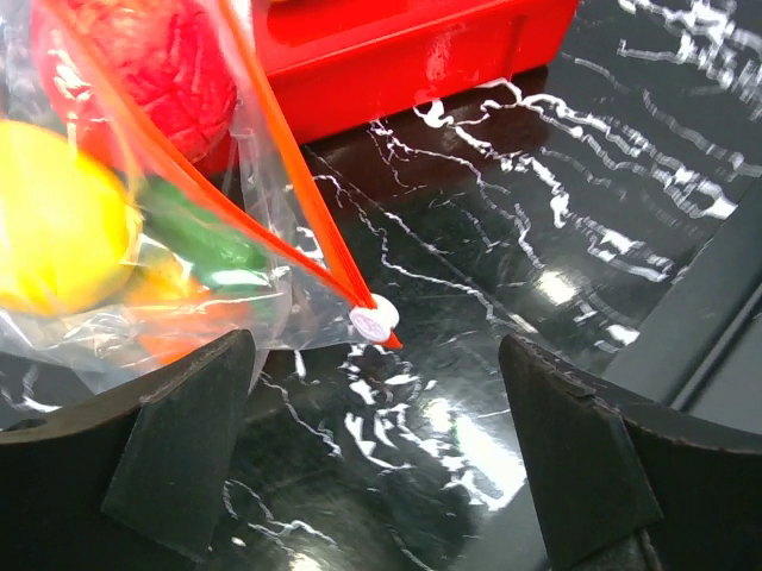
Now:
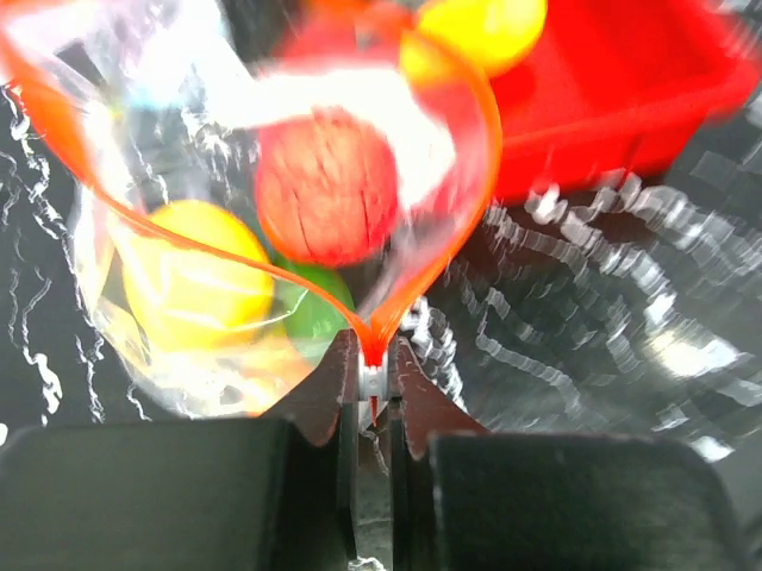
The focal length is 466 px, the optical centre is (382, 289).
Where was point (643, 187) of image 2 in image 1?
[523, 96]
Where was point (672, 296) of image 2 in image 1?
[564, 198]
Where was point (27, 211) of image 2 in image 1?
out of view
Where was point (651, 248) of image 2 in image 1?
[539, 154]
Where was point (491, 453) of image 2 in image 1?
on the gripper
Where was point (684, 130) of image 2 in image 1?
[555, 28]
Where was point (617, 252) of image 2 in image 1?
[508, 162]
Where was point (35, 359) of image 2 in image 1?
out of view
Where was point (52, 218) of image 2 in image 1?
out of view
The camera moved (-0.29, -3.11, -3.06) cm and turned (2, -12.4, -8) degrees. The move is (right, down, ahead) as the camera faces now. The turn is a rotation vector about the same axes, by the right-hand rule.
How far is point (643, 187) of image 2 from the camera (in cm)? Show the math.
In image 1: (523, 96)
Lens distortion: small
Without the rotation = (523, 96) rotated by (-2, 12.4, 8) degrees = (668, 127)
Shift in y = 127 - 187 = -60 px
Pixels from centre = 127 - 289 = -162 px
Depth = (focal length * move down - pixels from centre * move ahead) / shift = (466 * (-3.11) - (-162) * (-3.06)) / (-60) = (-1449.26 - 495.72) / (-60) = -1944.98 / (-60) = 32.4 cm
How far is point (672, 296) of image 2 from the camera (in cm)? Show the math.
In image 1: (564, 198)
Lens distortion: small
Without the rotation = (564, 198) rotated by (-2, 12.4, 8) degrees = (703, 241)
Shift in y = 241 - 296 = -55 px
Pixels from centre = 241 - 289 = -48 px
Depth = (focal length * move down - pixels from centre * move ahead) / shift = (466 * (-3.11) - (-48) * (-3.06)) / (-55) = (-1449.26 - 146.88) / (-55) = -1596.14 / (-55) = 29.0 cm
